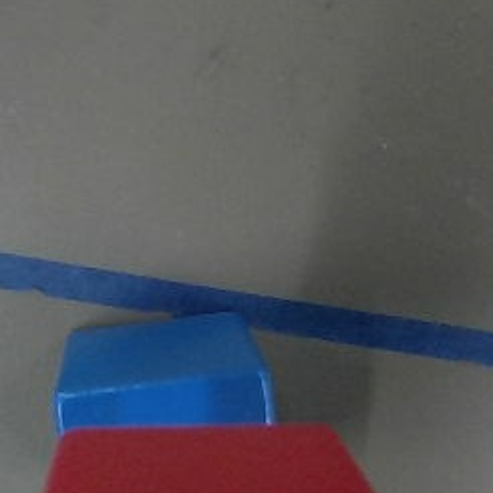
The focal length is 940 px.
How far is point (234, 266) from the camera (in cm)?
25.5
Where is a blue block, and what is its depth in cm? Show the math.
Location: (194, 371)
Endpoints: (59, 376), (266, 368)
Apparent span = sqrt((266 - 59)^2 + (376 - 368)^2) = 207 px
True span ≈ 4.9 cm
Distance from the camera = focal length * true span / apparent span = 940 * 4.9 / 207 = 22.3 cm
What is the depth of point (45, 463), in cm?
26.6
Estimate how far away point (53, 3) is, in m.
0.24
